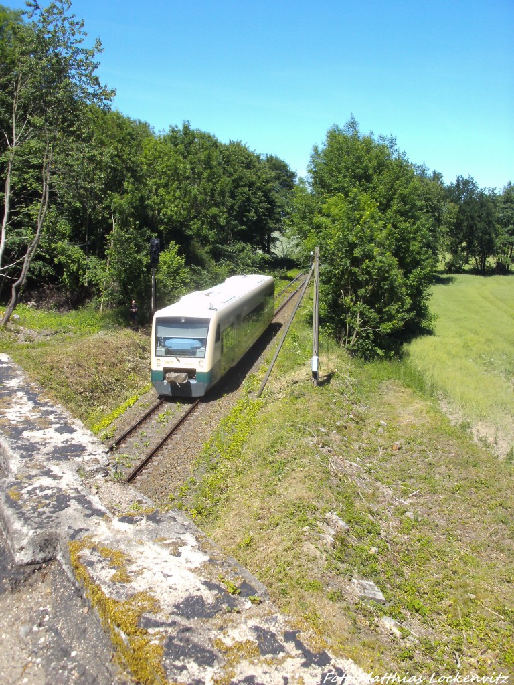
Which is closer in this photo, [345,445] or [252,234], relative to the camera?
[345,445]

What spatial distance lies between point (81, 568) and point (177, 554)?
0.73 metres

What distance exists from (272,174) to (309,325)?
2364cm

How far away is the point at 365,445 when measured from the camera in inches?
473

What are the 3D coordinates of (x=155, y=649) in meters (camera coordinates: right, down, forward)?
(-0.56, 1.69, 2.65)

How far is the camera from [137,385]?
49.2ft

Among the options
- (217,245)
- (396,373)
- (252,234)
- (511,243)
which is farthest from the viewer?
(511,243)

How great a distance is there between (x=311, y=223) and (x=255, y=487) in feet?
67.9

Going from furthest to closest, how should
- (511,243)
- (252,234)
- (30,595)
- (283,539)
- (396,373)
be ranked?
(511,243) > (252,234) > (396,373) > (283,539) > (30,595)

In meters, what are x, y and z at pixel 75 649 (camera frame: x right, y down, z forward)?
(-1.07, 1.82, 2.83)

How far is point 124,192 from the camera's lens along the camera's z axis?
2195cm

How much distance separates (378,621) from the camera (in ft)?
19.4

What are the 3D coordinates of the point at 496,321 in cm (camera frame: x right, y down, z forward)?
(1646, -145, 3297)

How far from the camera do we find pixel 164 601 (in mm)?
3049

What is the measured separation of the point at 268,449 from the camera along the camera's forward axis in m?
10.5

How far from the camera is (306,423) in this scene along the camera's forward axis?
11.9 metres

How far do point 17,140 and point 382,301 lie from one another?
15432mm

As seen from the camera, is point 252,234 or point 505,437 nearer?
point 505,437

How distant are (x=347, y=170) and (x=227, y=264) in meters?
9.67

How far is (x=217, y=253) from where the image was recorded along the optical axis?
109 ft

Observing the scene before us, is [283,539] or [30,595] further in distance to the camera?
[283,539]

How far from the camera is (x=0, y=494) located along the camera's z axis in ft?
13.0

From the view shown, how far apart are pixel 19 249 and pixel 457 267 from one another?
49.9 m
